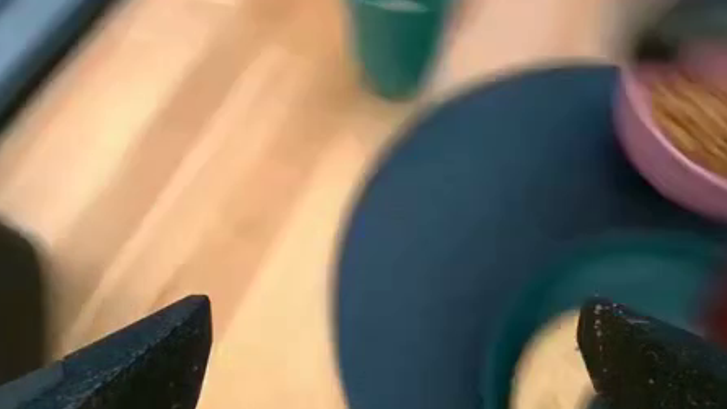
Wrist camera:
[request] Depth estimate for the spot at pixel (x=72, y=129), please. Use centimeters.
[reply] 41.1 centimeters
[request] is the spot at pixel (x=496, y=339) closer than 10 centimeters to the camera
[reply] no
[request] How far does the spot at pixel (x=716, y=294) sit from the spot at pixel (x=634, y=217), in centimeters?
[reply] 6.9 centimeters
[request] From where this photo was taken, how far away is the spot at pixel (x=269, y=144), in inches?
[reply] 16.0 inches
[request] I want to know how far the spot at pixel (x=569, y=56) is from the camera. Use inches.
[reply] 17.5 inches
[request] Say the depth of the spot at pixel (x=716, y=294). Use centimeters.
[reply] 33.2 centimeters
